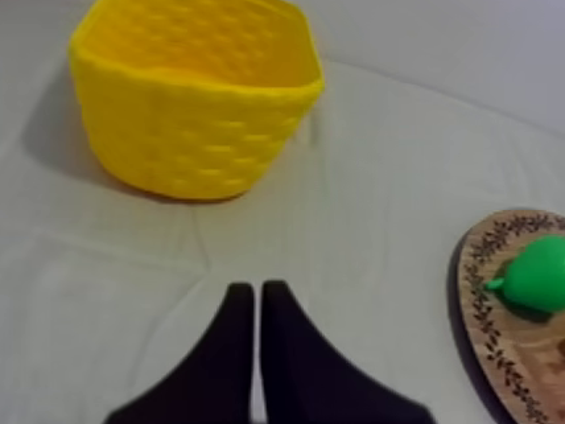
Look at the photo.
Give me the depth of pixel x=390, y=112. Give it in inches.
I'd say 24.5 in.
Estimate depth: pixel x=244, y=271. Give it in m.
Looks like 0.378 m.
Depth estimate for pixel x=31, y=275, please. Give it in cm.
Close to 32.2 cm.
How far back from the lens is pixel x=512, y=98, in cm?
The depth is 70.5 cm.
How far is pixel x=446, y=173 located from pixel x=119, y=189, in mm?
About 349 mm.
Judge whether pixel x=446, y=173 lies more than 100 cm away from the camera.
no
